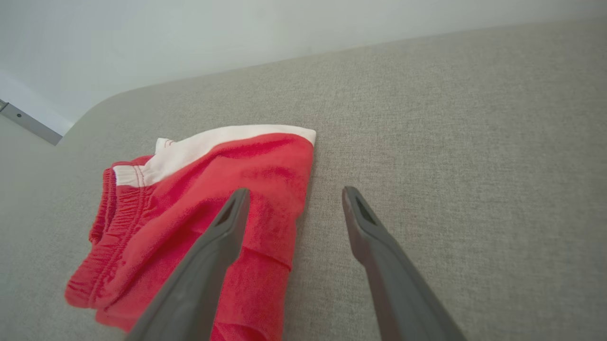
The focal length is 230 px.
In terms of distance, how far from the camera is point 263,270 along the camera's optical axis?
128 millimetres

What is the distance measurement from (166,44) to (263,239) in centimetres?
56.3

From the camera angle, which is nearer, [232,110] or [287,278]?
[287,278]

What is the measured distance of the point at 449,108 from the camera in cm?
17.8

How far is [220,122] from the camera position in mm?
271

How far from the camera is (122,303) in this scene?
132 mm

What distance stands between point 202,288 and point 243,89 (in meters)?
0.291

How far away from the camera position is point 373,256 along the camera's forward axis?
7.8 centimetres

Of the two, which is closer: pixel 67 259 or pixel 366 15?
pixel 67 259

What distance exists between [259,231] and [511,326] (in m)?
0.134

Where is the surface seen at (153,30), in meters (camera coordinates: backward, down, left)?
(-0.465, -0.331, 0.315)

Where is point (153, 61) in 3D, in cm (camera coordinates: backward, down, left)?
(-53.1, -29.9, 35.7)

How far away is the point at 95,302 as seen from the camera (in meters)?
0.136

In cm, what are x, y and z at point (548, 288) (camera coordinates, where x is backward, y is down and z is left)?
(-10.6, 4.9, -11.8)

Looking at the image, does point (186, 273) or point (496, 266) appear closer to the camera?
point (186, 273)

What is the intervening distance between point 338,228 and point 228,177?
8.0cm

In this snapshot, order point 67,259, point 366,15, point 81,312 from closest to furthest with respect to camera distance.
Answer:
point 81,312 → point 67,259 → point 366,15

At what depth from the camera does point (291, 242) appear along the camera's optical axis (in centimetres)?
14.6

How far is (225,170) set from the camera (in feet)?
0.517

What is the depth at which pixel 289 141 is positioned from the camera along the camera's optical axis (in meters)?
0.178

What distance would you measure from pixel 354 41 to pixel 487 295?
0.430m

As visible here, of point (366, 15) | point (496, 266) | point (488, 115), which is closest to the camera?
point (496, 266)

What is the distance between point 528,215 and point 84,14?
788 mm
